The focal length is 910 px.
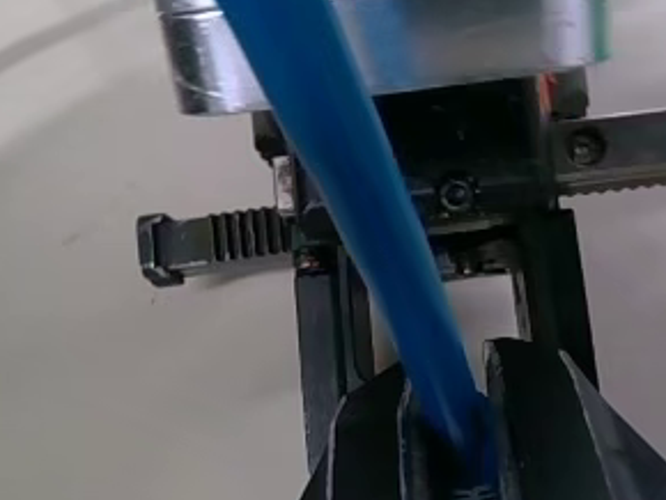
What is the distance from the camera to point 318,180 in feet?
0.215

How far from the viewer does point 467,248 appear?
5.58 inches

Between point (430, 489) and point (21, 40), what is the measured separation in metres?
0.211

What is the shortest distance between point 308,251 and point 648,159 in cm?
5.3

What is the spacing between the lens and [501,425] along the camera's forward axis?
0.077 meters

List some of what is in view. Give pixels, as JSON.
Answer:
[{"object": "blue cable", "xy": [281, 21]}]

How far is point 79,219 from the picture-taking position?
0.718ft

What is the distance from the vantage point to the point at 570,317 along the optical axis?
0.439 feet

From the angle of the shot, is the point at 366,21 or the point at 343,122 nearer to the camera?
the point at 343,122

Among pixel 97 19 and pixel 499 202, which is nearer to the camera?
pixel 499 202

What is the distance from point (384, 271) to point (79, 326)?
149 mm

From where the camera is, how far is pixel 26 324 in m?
0.208

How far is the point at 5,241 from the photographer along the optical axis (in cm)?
22.0

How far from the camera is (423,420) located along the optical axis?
82mm

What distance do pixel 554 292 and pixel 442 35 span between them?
2.26 inches

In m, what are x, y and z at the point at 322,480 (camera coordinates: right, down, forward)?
(-0.001, 0.020, 0.076)

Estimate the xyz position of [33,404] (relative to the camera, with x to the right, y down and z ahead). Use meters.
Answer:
(-0.065, 0.034, 0.199)

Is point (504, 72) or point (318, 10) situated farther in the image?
point (504, 72)
